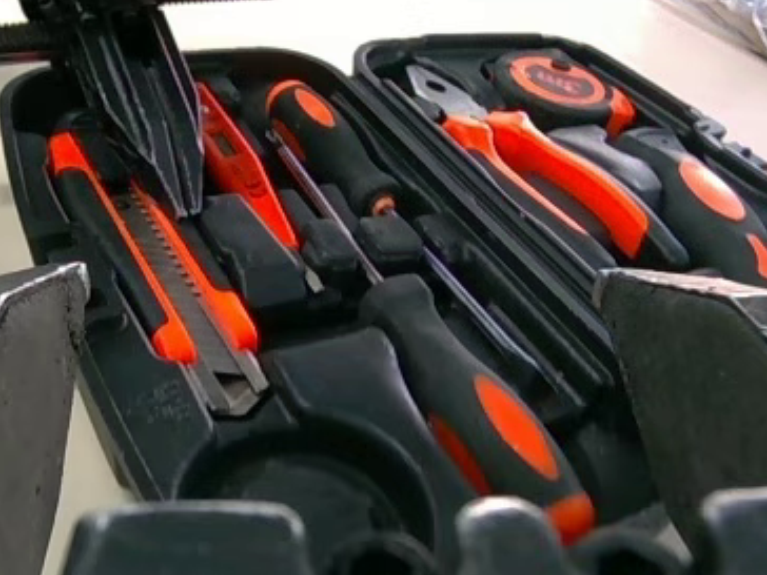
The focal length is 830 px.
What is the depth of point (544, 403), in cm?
22.7
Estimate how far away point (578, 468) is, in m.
0.219
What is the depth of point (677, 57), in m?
0.522
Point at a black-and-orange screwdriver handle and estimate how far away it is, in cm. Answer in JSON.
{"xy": [483, 428], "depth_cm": 20.6}
